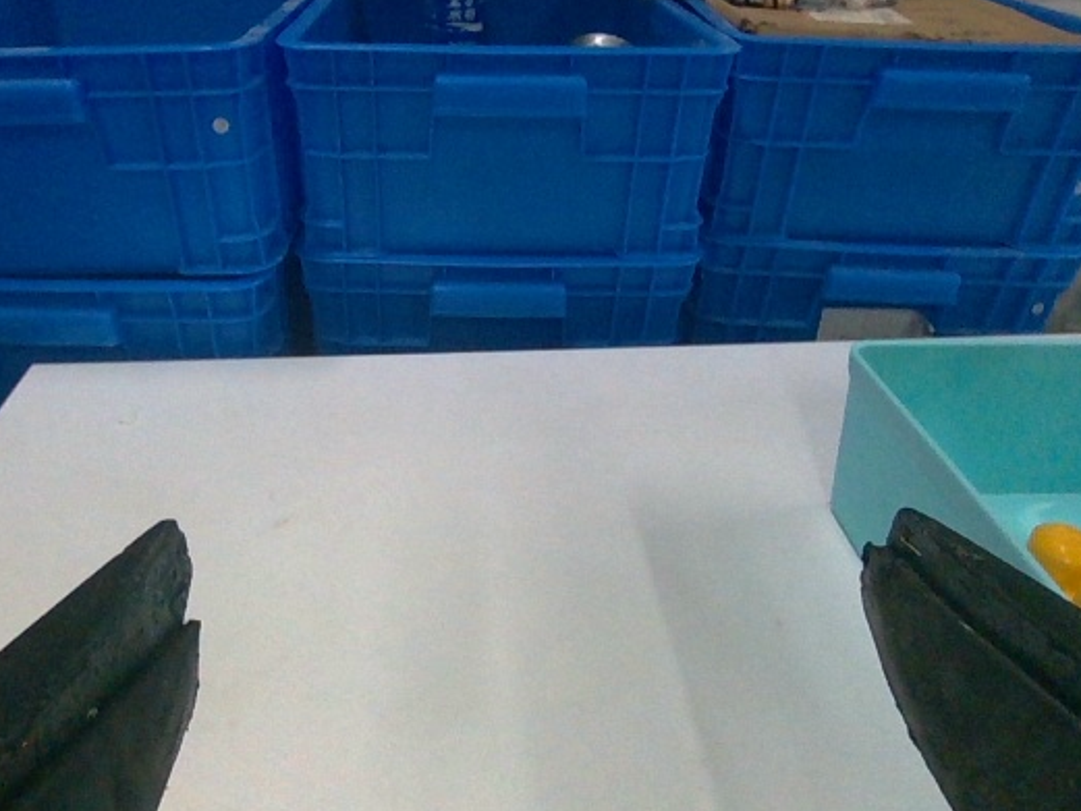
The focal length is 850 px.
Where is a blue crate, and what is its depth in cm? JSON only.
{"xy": [521, 144], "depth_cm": 59.5}
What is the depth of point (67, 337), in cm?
59.9
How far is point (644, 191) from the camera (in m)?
0.621
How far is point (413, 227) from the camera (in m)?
0.629
